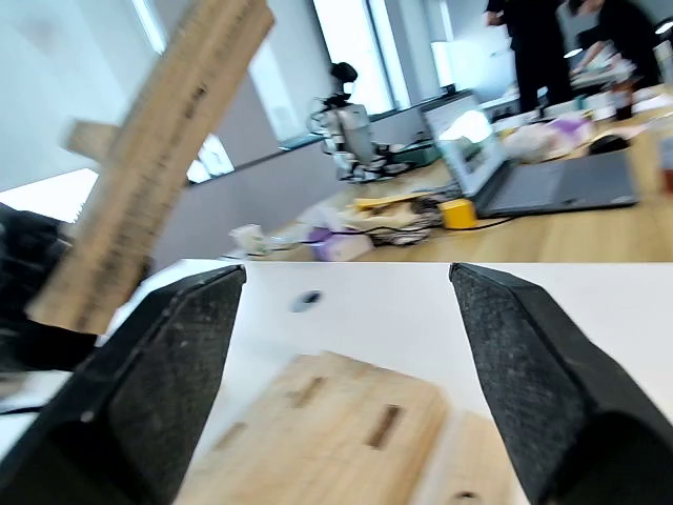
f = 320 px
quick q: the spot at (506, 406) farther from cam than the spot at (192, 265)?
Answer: no
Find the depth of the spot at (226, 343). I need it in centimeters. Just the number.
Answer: 8.6
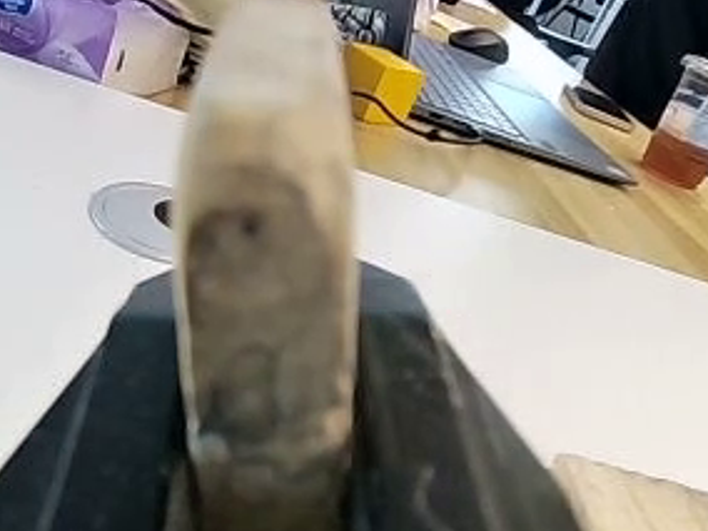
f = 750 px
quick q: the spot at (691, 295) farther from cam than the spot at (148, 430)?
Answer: yes
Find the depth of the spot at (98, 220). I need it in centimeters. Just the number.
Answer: 29.8
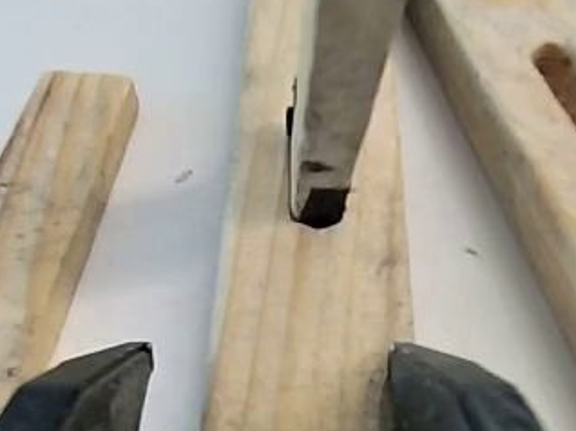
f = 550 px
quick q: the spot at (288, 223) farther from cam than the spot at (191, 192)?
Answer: no
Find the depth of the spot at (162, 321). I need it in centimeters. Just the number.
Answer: 12.3
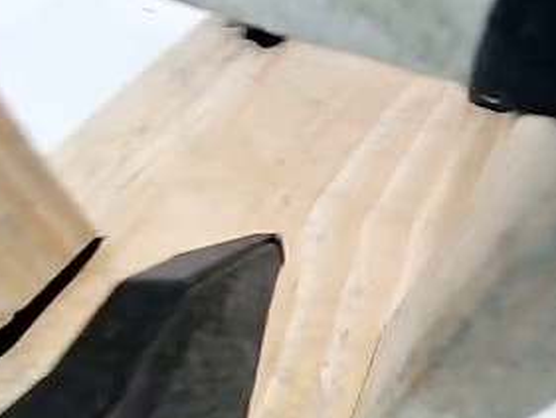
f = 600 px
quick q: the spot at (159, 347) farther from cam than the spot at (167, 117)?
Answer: no
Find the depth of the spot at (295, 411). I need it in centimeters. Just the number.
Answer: 13.1
